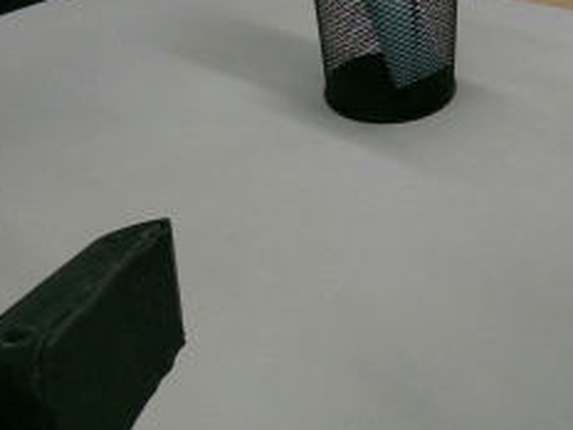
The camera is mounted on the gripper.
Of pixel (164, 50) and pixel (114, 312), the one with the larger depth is pixel (164, 50).
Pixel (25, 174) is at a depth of 32.7cm.
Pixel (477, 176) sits 25.6cm from the camera.
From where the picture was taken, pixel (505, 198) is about 24.1cm away.
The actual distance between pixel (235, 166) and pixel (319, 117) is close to 6.2cm.
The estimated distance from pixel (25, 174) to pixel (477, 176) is 25.0cm.
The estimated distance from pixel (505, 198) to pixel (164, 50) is 30.2cm.
